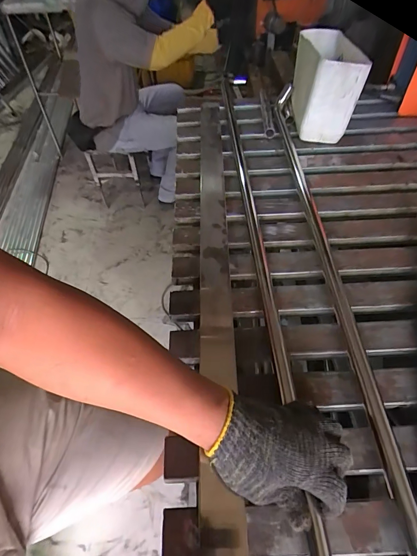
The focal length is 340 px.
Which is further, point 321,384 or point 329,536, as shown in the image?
point 321,384

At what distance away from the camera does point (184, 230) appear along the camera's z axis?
66.2cm

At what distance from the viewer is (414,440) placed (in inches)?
16.35

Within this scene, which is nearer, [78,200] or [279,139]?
[279,139]

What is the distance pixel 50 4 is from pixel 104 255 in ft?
4.400

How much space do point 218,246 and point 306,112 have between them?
393 millimetres

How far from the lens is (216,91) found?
1.932 meters

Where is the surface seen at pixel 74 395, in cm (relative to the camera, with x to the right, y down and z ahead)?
(-13.0, 11.4, 32.9)

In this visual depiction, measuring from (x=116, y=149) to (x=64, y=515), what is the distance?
4.955 ft

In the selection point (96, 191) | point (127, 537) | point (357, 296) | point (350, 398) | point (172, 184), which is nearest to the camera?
point (350, 398)

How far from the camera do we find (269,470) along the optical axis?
1.096 ft

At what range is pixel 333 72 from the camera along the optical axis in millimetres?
642

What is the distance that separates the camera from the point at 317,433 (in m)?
0.368

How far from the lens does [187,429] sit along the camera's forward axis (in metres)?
0.349

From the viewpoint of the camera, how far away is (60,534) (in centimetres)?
107.4

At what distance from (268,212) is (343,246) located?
0.158 meters

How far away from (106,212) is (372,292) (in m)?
1.804

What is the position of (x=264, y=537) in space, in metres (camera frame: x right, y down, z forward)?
(0.060, 0.281, 0.367)

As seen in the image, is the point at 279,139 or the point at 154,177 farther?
the point at 154,177

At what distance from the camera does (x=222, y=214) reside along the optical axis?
0.650 metres

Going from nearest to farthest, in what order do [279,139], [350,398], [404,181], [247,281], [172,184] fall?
[350,398], [247,281], [404,181], [279,139], [172,184]

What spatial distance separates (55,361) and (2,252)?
0.366 feet

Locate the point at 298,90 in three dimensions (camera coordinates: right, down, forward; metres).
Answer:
(0.207, -0.431, 0.778)
